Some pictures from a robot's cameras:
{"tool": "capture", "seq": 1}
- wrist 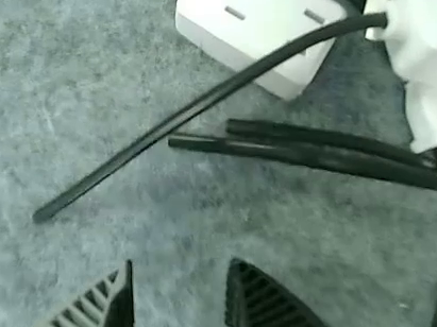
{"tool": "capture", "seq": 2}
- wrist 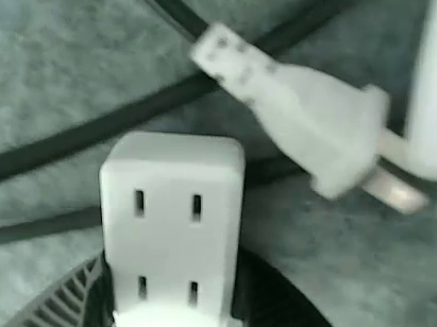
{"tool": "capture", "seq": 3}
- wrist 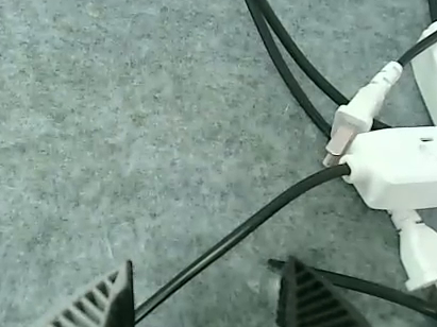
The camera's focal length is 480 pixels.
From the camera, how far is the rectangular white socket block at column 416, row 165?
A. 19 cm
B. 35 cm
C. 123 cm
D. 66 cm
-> A
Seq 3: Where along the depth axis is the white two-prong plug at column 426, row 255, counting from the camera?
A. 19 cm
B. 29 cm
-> A
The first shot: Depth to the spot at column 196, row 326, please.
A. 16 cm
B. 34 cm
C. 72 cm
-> A
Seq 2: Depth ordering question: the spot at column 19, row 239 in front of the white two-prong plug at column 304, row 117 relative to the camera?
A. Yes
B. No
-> B
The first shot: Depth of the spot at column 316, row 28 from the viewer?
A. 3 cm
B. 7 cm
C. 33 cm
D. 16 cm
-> D
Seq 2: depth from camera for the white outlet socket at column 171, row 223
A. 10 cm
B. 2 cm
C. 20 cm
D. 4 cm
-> A
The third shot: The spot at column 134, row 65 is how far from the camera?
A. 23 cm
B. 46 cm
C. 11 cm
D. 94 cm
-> A
